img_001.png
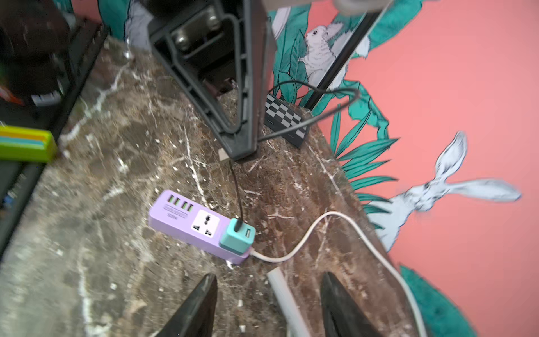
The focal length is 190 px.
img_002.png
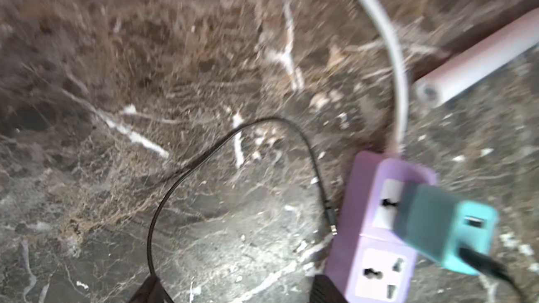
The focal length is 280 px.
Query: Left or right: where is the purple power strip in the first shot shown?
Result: Left
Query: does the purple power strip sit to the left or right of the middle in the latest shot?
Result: Right
